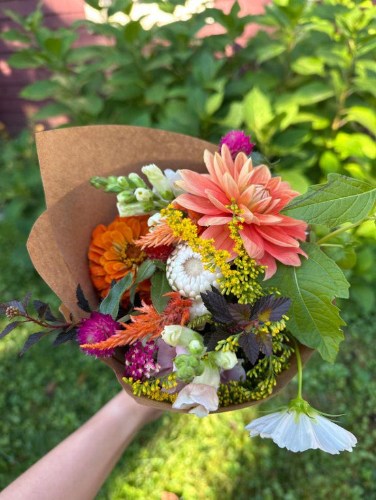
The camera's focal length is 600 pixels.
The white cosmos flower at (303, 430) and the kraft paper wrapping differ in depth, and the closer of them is the white cosmos flower.
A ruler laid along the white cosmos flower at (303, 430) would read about 0.084 meters.
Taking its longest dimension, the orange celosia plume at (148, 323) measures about 0.097 meters.
